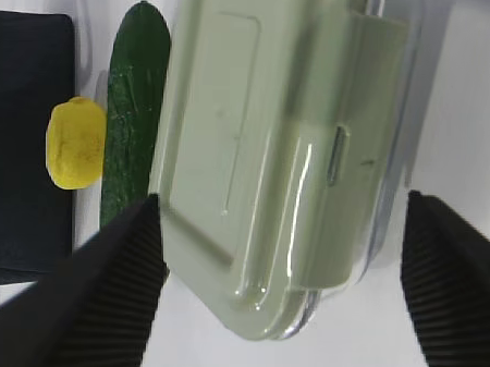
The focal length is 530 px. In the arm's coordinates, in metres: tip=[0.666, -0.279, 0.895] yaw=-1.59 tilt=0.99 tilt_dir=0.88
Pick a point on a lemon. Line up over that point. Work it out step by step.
Lemon: at (77, 120)
Spot straight below the gripper: (467, 214)
Gap right in the image ≈ -0.295 m
Gap up in the image ≈ 0.056 m
Image right, in the arm's axes = (cos(yaw), sin(yaw)) = (cos(-1.59), sin(-1.59)) = (-0.019, -1.000)
Image up, in the arm's axes = (-sin(yaw), cos(yaw)) = (1.000, -0.019)
Move = gap right * image right + gap up * image up = -0.295 * (-0.019, -1.000) + 0.056 * (1.000, -0.019) = (0.062, 0.294) m
Goal = tip + move = (0.666, -0.279) + (0.062, 0.294) = (0.728, 0.015) m
Distance to move = sqrt(0.062^2 + 0.294^2) = 0.300 m
Lined up already (within 0.02 m)? 0.300 >= 0.02, so no
